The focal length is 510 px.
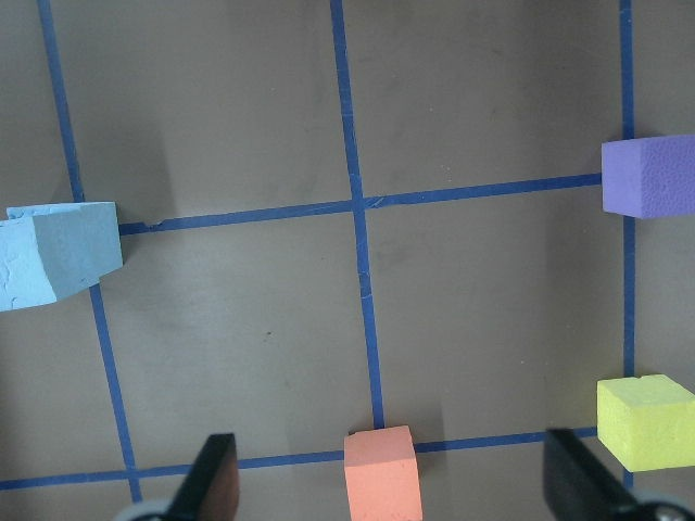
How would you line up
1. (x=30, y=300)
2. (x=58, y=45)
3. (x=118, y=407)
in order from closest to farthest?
(x=30, y=300) < (x=58, y=45) < (x=118, y=407)

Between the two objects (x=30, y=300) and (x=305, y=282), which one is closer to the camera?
(x=30, y=300)

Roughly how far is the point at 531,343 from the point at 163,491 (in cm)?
38.2

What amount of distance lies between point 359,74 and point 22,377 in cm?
41.9

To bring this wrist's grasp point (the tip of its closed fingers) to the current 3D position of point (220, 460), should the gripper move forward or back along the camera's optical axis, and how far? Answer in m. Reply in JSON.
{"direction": "back", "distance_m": 0.031}

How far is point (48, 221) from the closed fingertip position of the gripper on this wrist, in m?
0.30

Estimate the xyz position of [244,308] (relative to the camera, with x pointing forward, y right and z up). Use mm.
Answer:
(461, -96, -44)

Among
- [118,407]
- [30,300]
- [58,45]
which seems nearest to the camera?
[30,300]

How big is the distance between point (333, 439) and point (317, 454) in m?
0.02

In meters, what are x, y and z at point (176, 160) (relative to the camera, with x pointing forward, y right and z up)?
(0.438, -0.150, 0.087)

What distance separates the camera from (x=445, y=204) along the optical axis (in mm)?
443

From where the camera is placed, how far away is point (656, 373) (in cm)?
46.9

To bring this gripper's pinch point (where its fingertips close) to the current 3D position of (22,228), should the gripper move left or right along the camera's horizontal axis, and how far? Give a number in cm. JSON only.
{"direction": "left", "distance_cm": 22.9}

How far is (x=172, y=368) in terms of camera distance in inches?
18.60

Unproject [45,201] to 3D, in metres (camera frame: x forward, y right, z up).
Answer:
(0.446, -0.269, 0.052)

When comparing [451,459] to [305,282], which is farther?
[451,459]

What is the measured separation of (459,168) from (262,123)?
0.571 feet

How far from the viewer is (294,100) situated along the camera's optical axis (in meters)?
0.43

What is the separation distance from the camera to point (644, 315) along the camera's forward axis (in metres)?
0.46

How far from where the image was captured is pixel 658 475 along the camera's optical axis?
1.598ft

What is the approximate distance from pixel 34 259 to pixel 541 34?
422 millimetres

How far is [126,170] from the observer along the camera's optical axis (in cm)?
44.0

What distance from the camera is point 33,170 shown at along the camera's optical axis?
44.1 cm

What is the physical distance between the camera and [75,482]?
0.49 metres

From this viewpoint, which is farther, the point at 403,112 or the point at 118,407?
the point at 118,407

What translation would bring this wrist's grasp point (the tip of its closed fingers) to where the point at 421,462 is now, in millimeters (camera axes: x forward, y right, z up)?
(327, 58, -138)

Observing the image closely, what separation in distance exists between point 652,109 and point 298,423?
42.1 centimetres
